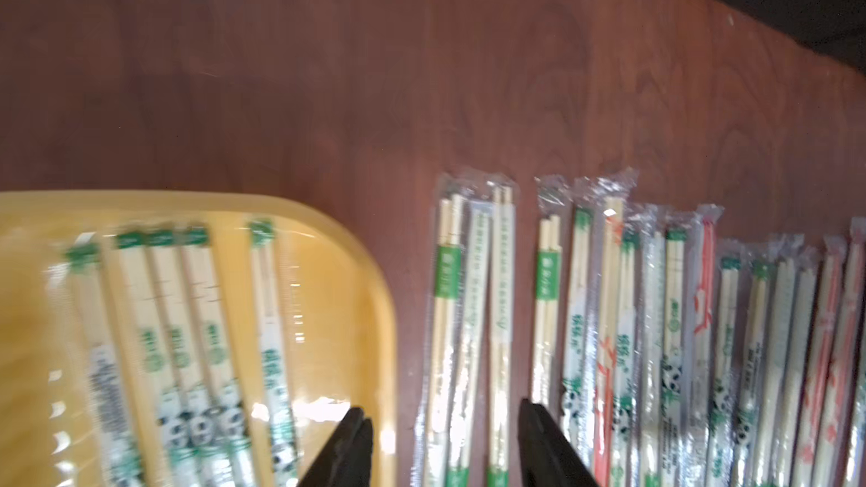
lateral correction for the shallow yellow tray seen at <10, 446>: left
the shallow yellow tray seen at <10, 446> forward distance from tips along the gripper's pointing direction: 33 mm
